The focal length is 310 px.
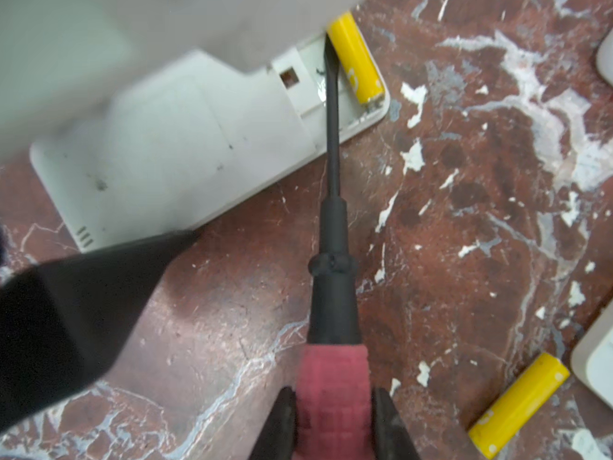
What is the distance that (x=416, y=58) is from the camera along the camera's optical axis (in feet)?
0.41

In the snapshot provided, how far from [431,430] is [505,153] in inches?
4.30

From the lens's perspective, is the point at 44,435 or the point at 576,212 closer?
the point at 576,212

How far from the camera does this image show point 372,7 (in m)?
0.13

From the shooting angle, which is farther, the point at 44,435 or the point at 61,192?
the point at 44,435

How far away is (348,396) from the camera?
7.9 centimetres

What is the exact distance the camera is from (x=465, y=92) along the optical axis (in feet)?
0.41

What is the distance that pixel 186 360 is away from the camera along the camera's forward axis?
135mm

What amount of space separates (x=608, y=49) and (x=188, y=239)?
0.17 meters

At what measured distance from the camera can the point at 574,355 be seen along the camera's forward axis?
0.11 meters

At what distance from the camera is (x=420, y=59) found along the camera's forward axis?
126 millimetres

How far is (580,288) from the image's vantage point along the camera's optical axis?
0.12m

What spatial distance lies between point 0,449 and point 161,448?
0.226ft

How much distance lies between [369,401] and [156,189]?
0.312ft

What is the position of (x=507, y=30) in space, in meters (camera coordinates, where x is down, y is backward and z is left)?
(-0.077, -0.122, -0.083)

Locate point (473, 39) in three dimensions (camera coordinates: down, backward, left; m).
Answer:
(-0.074, -0.123, -0.069)

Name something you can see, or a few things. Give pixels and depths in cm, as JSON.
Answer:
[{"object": "loose battery", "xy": [519, 405], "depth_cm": 11.3}]
